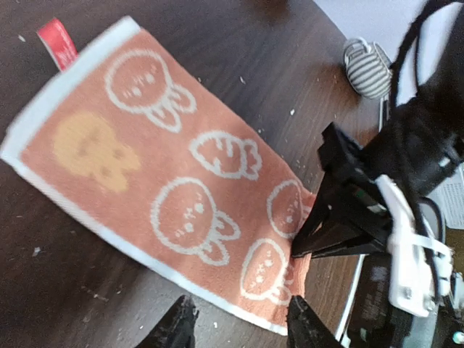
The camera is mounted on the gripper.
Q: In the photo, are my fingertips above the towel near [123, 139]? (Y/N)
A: N
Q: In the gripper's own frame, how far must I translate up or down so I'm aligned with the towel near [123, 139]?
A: 5.2 cm up
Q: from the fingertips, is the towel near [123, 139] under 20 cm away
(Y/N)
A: Y
